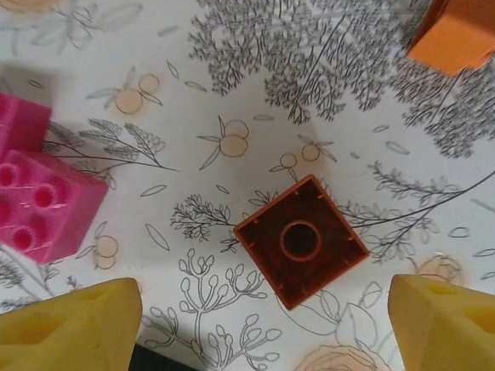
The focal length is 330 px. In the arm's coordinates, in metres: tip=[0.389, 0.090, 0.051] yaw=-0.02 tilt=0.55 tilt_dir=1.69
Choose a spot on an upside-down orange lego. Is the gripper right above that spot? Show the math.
Upside-down orange lego: pixel (300, 239)
Where the gripper would land: (268, 283)
Gap right in the image ≈ 0.011 m
Gap up in the image ≈ 0.013 m
Image right, in the arm's axes = (cos(yaw), sin(yaw)) = (cos(-0.02), sin(-0.02)) = (1.000, -0.020)
Image up, in the arm's axes = (-sin(yaw), cos(yaw)) = (0.020, 1.000)
Move = gap right · image right + gap up · image up = 0.011 · (1.000, -0.020) + 0.013 · (0.020, 1.000) = (0.011, 0.013) m
New position = tip + move = (0.389, 0.090) + (0.011, 0.013) = (0.400, 0.103) m
Distance to move = √(0.011² + 0.013²) = 0.017 m
Lined up (within 0.02 m)? 0.017 < 0.02, so yes
